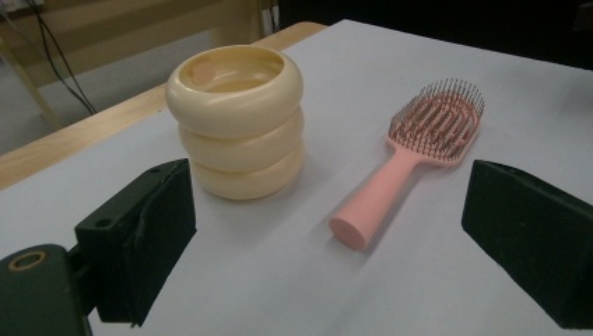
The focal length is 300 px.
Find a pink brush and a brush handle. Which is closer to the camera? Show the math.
Pink brush: pixel (432, 129), depth ≈ 29.3 cm
Brush handle: pixel (354, 221), depth ≈ 20.6 cm
Comparison: 20.6 < 29.3
Closer to the camera: brush handle
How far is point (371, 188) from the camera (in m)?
0.231
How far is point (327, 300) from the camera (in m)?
0.198
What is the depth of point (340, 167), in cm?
28.8
